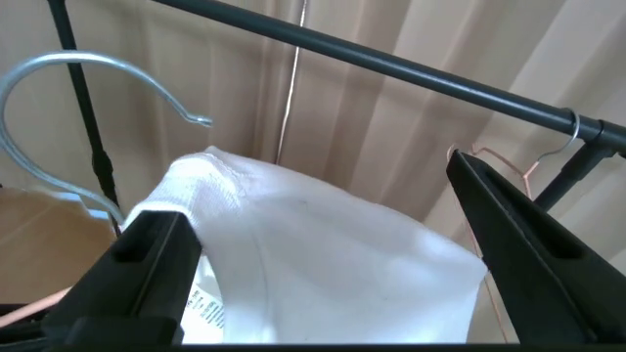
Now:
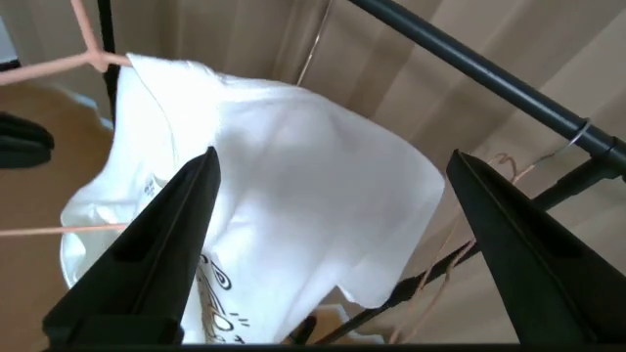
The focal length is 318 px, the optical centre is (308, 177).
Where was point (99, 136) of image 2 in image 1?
[89, 227]
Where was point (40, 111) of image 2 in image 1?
[23, 219]
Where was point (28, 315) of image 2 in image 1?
out of view
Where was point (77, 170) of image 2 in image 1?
[73, 269]
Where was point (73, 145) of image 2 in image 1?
[64, 244]
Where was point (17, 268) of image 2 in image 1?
out of view
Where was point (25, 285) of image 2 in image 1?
out of view
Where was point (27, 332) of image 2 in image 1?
out of view
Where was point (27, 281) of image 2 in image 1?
out of view
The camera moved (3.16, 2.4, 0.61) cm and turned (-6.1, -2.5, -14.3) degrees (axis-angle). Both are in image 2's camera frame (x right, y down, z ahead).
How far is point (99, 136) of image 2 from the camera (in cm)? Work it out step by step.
Same point in image 1: (89, 227)
Lens distortion: small
Without the rotation = (89, 227) rotated by (6.1, 2.5, 14.3) degrees = (108, 140)
Shift in x = 108 - 99 = 9 px, too small to triangulate
Depth by eye ≈ 138.5 cm
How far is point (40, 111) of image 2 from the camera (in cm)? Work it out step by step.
Same point in image 1: (23, 219)
Lens distortion: small
Without the rotation = (23, 219) rotated by (6.1, 2.5, 14.3) degrees = (49, 117)
Shift in x = 49 - 40 = 9 px, too small to triangulate
Depth by eye ≈ 134.7 cm
